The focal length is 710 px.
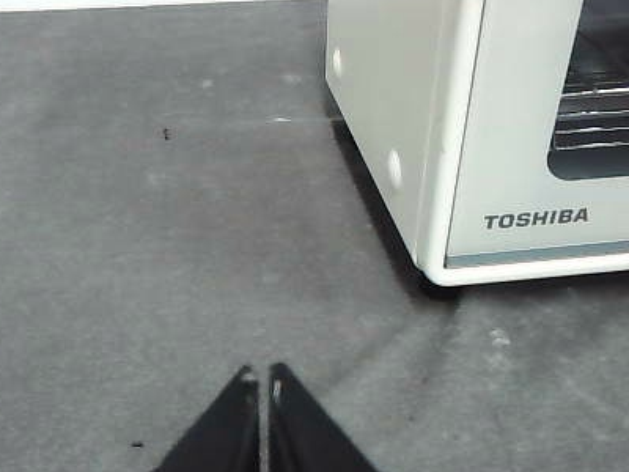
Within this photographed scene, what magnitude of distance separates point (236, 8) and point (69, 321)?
440mm

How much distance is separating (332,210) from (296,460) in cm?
30.1

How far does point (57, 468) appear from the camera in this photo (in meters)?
0.245

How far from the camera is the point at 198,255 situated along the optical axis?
0.348 meters

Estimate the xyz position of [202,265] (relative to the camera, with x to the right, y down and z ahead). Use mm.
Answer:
(-54, 14, 342)

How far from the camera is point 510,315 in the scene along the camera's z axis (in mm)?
319

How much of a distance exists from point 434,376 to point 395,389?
1.8cm

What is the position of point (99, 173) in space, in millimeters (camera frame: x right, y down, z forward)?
(-126, -37, 411)

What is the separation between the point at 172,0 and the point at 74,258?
40.8 cm

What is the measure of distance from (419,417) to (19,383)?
155 mm

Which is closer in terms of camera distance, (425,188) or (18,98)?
(425,188)

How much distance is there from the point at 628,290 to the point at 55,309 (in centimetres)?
25.7

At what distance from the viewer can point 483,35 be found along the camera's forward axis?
234 mm

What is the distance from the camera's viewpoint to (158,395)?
0.274 m

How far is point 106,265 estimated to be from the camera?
34.0 centimetres

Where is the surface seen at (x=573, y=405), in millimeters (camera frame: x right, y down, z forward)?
(96, 63, 278)

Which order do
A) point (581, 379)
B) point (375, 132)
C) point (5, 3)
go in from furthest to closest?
1. point (5, 3)
2. point (375, 132)
3. point (581, 379)

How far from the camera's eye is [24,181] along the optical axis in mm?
403

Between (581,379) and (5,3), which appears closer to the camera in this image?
(581,379)

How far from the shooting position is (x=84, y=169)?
1.366 feet

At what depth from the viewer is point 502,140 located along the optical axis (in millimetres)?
259

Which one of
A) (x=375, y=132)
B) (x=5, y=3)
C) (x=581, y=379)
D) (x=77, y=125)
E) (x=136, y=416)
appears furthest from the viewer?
(x=5, y=3)

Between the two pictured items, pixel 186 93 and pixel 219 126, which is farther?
pixel 186 93
